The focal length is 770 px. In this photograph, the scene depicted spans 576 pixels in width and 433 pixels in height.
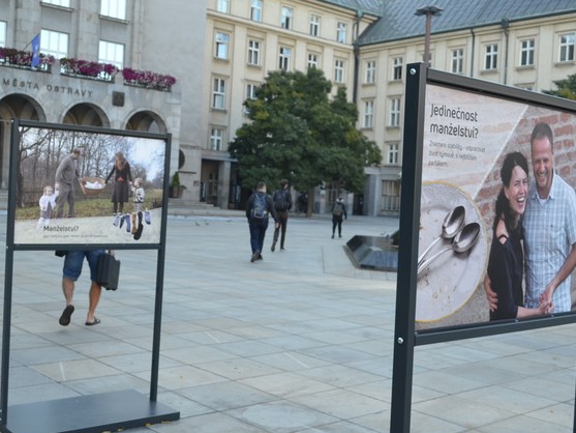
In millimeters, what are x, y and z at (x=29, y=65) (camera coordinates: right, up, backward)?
(-12583, 7326, -36925)

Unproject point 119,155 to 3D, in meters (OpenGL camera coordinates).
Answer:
(-1.15, 0.41, -5.22)

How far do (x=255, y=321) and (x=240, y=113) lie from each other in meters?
49.6

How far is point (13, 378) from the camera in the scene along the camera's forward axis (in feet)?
20.4

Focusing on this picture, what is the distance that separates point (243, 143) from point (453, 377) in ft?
147

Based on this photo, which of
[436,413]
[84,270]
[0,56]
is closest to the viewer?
[436,413]

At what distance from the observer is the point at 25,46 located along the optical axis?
3885 cm

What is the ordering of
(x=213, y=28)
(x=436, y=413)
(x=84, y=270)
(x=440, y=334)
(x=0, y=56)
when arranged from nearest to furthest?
(x=440, y=334) < (x=436, y=413) < (x=84, y=270) < (x=0, y=56) < (x=213, y=28)

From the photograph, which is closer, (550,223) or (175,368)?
(550,223)

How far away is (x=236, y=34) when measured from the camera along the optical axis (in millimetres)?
57500

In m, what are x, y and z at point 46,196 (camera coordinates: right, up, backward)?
(-1.58, 0.13, -4.95)

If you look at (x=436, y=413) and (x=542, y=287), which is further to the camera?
(x=436, y=413)

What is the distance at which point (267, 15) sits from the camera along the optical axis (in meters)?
59.6

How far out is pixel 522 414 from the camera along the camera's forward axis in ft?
19.7

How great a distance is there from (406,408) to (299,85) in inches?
1919

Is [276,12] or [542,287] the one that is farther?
[276,12]

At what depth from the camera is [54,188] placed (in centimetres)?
496

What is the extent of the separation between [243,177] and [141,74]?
35.6 ft

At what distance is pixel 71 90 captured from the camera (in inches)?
1513

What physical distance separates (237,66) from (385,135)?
596 inches

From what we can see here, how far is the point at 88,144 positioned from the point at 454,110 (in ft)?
9.13

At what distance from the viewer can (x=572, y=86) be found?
1890 inches

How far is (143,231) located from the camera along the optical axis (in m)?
5.34
